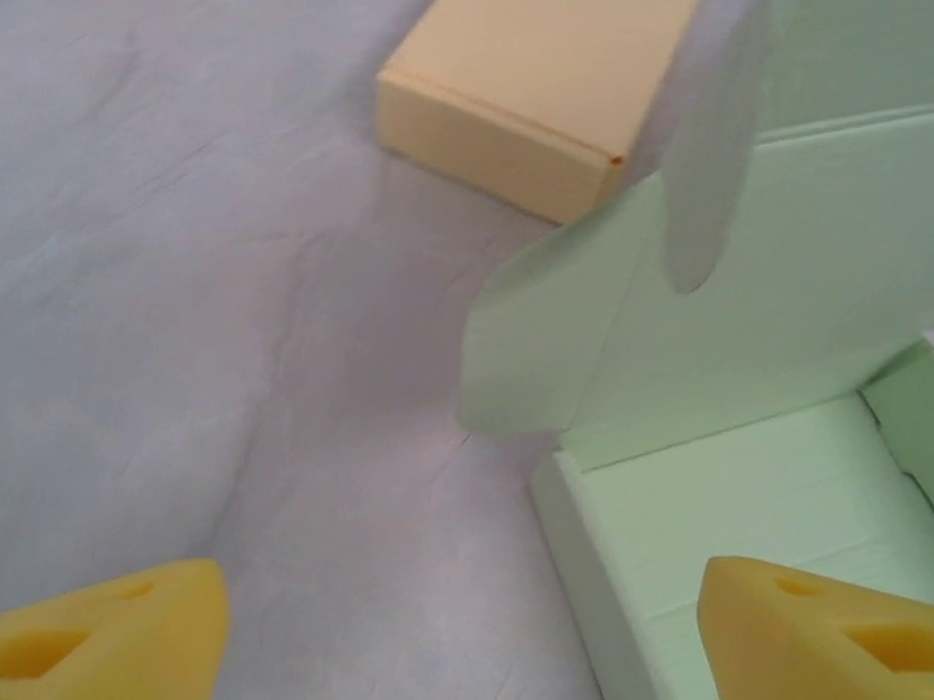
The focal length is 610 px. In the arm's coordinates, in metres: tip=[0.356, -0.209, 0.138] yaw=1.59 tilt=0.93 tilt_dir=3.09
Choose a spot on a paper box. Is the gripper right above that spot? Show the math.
Paper box: pixel (700, 331)
Going straight down, the gripper lands at: (426, 634)
Offset right in the picture ≈ 0.067 m
Offset up in the picture ≈ 0.068 m
Picture right, in the arm's axes = (cos(yaw), sin(yaw)) = (cos(1.59), sin(1.59)) = (-0.019, 1.000)
Picture up, in the arm's axes = (-sin(yaw), cos(yaw)) = (-1.000, -0.019)
Move = offset right × picture right + offset up × picture up = 0.067 × (-0.019, 1.000) + 0.068 × (-1.000, -0.019) = (-0.069, 0.066) m
Target = tip + move = (0.356, -0.209) + (-0.069, 0.066) = (0.287, -0.143) m
Distance to move = √((-0.069)² + 0.066²) = 0.095 m
Lined up (within 0.02 m)? 0.095 ≥ 0.02, so no
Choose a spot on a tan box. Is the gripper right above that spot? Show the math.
Tan box: pixel (520, 89)
Going straight down, the gripper lands at: (426, 634)
Offset right in the picture ≈ 0.033 m
Offset up in the picture ≈ 0.195 m
Picture right, in the arm's axes = (cos(yaw), sin(yaw)) = (cos(1.59), sin(1.59)) = (-0.019, 1.000)
Picture up, in the arm's axes = (-sin(yaw), cos(yaw)) = (-1.000, -0.019)
Move = offset right × picture right + offset up × picture up = 0.033 × (-0.019, 1.000) + 0.195 × (-1.000, -0.019) = (-0.196, 0.029) m
Target = tip + move = (0.356, -0.209) + (-0.196, 0.029) = (0.160, -0.180) m
Distance to move = √((-0.196)² + 0.029²) = 0.198 m
Lined up (within 0.02 m)? 0.198 ≥ 0.02, so no
